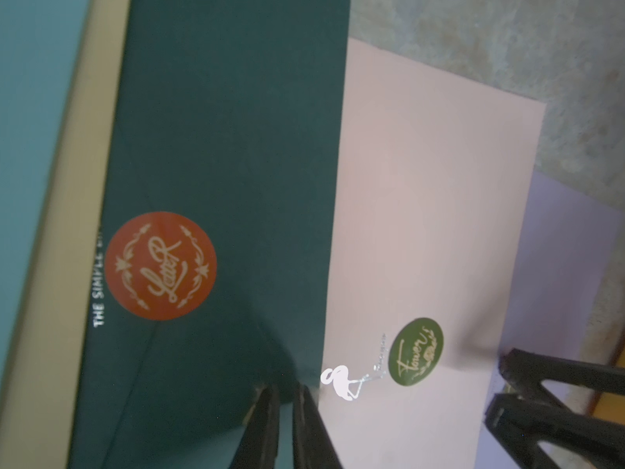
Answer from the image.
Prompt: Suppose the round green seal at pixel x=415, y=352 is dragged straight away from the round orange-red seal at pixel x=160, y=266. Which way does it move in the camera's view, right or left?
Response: right

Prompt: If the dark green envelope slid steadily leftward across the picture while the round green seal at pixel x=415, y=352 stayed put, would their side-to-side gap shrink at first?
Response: no

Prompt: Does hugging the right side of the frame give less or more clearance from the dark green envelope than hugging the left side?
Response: more

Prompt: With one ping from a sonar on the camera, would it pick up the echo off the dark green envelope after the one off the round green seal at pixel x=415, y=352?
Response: no

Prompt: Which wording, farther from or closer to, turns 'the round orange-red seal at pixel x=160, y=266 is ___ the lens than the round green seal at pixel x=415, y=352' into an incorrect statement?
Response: farther from

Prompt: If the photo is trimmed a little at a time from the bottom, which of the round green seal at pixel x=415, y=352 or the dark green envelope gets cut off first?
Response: the round green seal

